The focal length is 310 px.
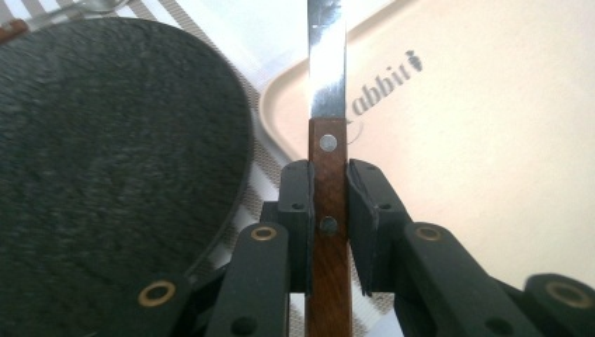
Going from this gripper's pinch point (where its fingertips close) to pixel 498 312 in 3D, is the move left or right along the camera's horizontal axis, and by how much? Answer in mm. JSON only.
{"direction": "right", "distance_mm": 23}

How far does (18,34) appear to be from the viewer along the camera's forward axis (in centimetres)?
23.0

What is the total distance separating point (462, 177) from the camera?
0.195m

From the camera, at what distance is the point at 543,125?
0.688 ft

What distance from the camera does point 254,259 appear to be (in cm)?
6.3

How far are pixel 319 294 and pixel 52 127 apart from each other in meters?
0.208

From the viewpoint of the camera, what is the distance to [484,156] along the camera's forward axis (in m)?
0.201

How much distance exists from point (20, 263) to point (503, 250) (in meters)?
0.268

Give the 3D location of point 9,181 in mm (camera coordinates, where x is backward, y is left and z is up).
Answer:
(-181, 172, -8)

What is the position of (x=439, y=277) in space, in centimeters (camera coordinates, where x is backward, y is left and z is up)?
(-5.6, -2.6, -2.0)

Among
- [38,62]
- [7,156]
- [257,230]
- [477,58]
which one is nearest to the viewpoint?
[257,230]

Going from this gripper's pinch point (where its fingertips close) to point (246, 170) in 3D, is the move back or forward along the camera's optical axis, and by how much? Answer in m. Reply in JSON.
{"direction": "forward", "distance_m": 0.061}

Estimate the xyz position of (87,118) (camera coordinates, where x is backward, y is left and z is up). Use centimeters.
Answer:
(-20.1, 14.0, 3.3)

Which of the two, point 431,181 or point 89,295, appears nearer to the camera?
point 89,295

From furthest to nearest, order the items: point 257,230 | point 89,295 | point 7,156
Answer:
point 7,156, point 89,295, point 257,230

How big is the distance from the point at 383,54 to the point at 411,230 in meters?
0.196

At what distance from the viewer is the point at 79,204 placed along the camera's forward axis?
0.178 m

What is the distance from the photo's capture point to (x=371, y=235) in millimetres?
76

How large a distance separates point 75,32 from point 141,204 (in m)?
0.138

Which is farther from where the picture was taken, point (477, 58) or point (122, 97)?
point (477, 58)

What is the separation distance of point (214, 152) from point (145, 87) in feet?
0.245

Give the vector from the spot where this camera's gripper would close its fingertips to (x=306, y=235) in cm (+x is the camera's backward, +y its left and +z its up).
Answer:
(3.7, 0.7, -0.9)

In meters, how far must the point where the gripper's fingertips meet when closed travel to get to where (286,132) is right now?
0.099

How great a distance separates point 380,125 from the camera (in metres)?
0.209

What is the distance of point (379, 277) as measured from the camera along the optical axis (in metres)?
0.077

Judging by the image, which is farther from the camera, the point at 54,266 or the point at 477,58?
the point at 477,58
